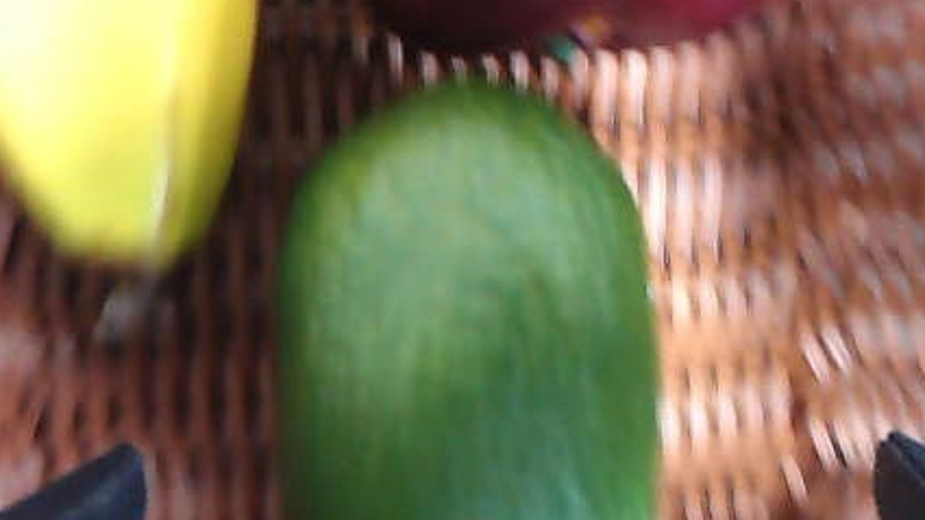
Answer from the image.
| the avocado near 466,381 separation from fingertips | 1.4 cm |
